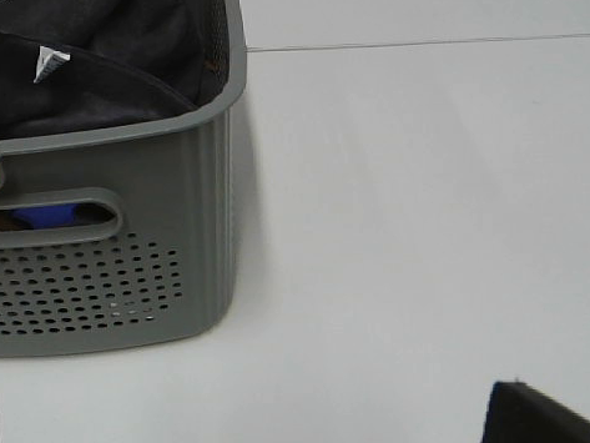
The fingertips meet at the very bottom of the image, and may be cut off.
What is the projected distance from the fingertips to the small white tag seen at column 46, row 64 along the approach direction? Use mm. Answer in JSON.
Answer: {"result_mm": 370}
How much do the fingers need to go left or right to get in line with the small white tag seen at column 46, row 64? Use mm. Answer in JSON. Positive means right.
Answer: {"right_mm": -134}
